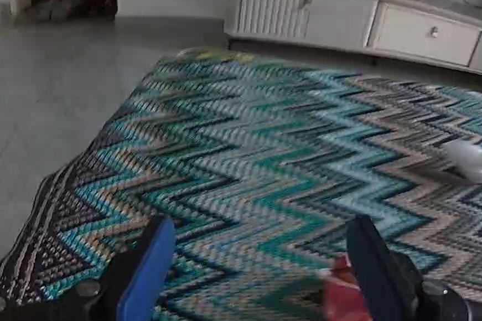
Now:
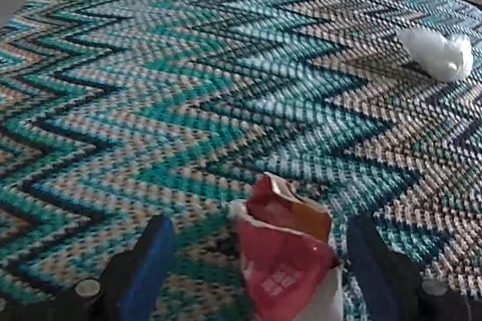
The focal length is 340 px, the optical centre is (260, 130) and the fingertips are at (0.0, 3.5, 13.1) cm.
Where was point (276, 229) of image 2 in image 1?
[353, 287]
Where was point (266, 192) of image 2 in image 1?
[344, 265]
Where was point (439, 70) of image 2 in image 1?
[474, 174]
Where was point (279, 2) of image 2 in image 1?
[354, 112]
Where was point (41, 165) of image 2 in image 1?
[181, 231]
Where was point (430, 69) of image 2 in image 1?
[466, 173]
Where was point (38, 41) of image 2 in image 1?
[163, 127]
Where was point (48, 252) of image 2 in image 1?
[191, 293]
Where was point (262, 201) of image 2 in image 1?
[341, 270]
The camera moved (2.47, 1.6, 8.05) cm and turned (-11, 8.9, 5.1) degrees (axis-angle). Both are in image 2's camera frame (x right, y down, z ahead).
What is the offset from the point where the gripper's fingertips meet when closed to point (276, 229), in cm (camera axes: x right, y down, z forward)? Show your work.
Match in image 1: (353, 287)
Lens distortion: too large to triangulate
Estimated depth ~ 11.3 cm
Right of the camera = (x - centre x) * depth / focal length = (276 - 260) * 11.3 / 340 = 0.5 cm
Down from the camera = (y - centre y) * depth / focal length = (229 - 130) * 11.3 / 340 = 3.3 cm
From the fingertips = (right, down, depth) - fingertips = (0.5, 3.3, 11.3) - (0.0, 3.5, 13.1) = (0.5, -0.2, -1.8) cm
Between the fingers? yes
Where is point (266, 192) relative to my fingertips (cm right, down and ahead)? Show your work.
Match in image 1: (344, 265)
Lens distortion: too large to triangulate
Estimated depth ~ 13.0 cm
Right of the camera = (x - centre x) * depth / focal length = (266 - 260) * 13.0 / 340 = 0.2 cm
Down from the camera = (y - centre y) * depth / focal length = (192 - 130) * 13.0 / 340 = 2.4 cm
From the fingertips = (right, down, depth) - fingertips = (0.2, 2.4, 13.0) - (0.0, 3.5, 13.1) = (0.2, -1.1, -0.1) cm
Between the fingers? maybe
